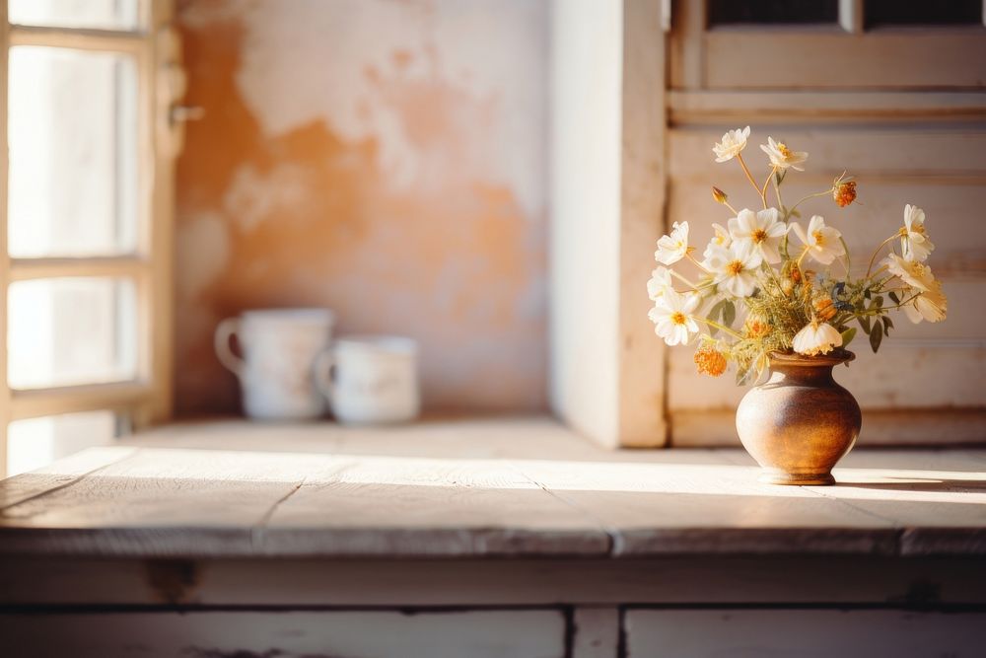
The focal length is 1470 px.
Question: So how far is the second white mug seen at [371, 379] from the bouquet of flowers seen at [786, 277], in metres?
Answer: about 0.53 metres

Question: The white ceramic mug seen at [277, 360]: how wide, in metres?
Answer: about 0.13 metres

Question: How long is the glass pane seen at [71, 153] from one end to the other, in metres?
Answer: about 0.23 metres

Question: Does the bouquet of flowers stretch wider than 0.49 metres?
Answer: no

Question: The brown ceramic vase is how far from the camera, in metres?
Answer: about 1.25 metres

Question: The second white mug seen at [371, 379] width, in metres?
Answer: about 0.11 metres

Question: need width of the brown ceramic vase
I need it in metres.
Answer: about 0.10 metres

